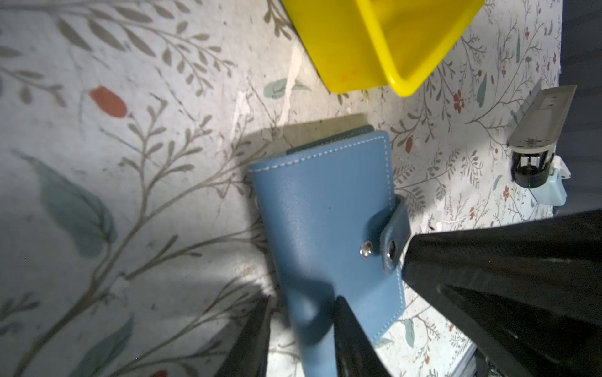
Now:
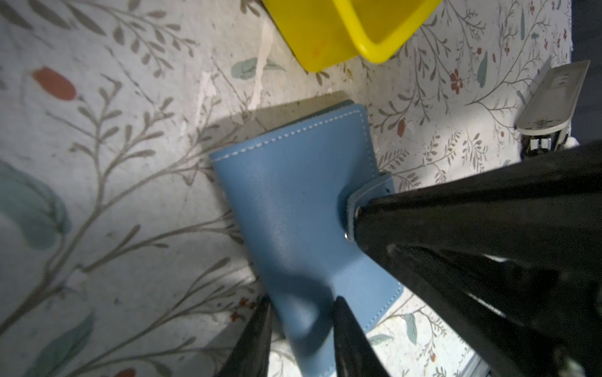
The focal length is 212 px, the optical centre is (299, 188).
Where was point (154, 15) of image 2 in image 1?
[198, 38]
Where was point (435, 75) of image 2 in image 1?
[441, 96]
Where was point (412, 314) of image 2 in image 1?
[411, 319]
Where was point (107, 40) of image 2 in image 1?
[156, 61]
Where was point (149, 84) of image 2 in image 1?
[191, 102]
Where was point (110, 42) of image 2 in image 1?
[159, 63]
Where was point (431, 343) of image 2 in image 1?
[426, 346]
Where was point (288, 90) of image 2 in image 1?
[313, 109]
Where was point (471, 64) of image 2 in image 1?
[472, 85]
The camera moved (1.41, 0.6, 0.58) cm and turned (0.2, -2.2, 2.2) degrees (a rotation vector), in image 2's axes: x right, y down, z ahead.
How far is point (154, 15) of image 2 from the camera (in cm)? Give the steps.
In image 1: (198, 38)
Lens distortion: small, but non-square pixels can throw off triangulation
Depth ≈ 7.1 cm
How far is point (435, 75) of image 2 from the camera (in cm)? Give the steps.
In image 1: (441, 96)
Lens distortion: small, but non-square pixels can throw off triangulation
Depth ≈ 15.5 cm
